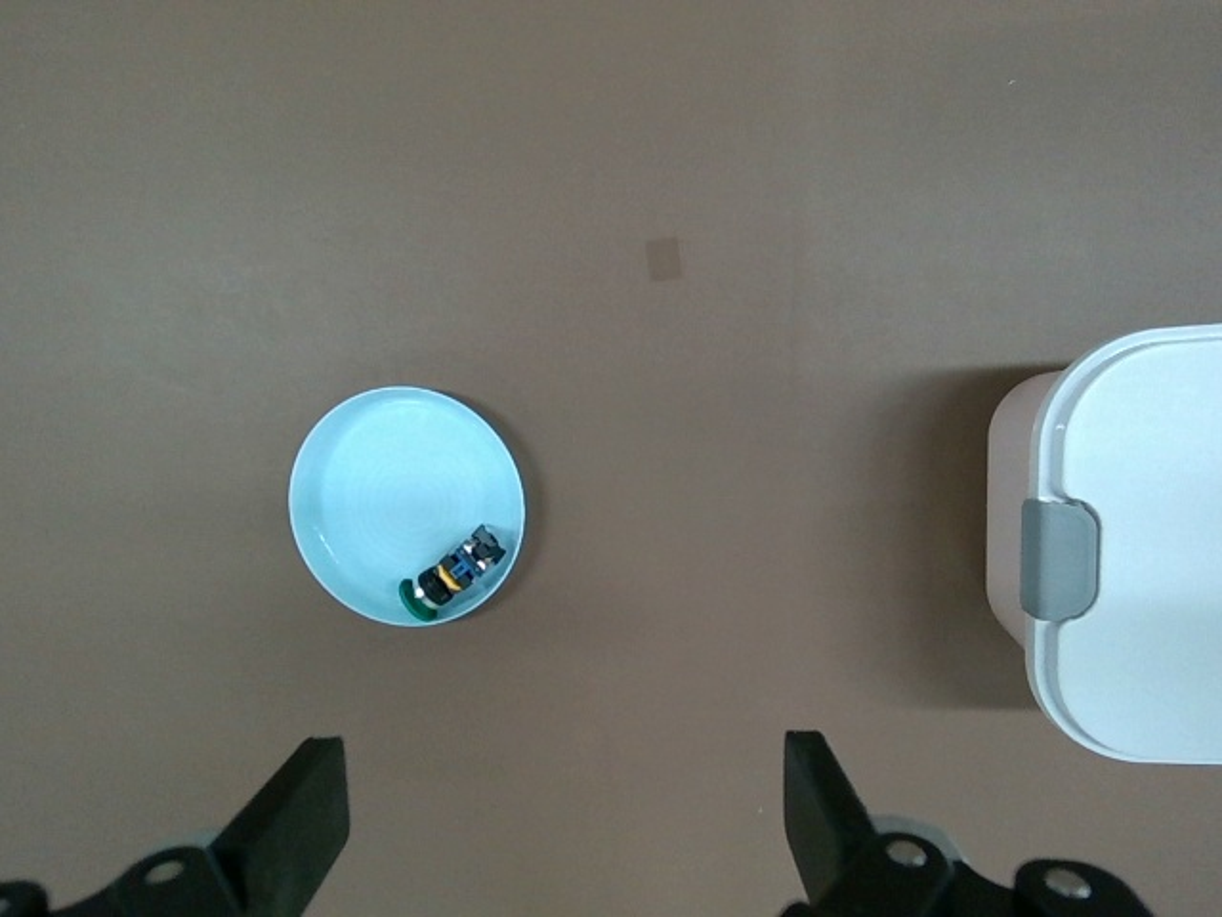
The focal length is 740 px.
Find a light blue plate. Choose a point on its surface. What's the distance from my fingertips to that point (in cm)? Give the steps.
Where the fingertips would meet: at (570, 746), depth ≈ 16.4 cm
Light blue plate: at (373, 497), depth ≈ 58.3 cm
Ahead = object depth - fingertip depth = 58.3 - 16.4 = 41.9 cm
Right of the fingertips ≈ -18.2 cm
Down from the fingertips ≈ -3.8 cm
Straight-line distance = √(ahead² + right² + down²) = √(41.9² + (-18.2)² + (-3.8)²) = 45.8 cm
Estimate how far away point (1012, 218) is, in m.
0.508
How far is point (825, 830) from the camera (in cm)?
11.8
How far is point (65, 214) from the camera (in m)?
0.578
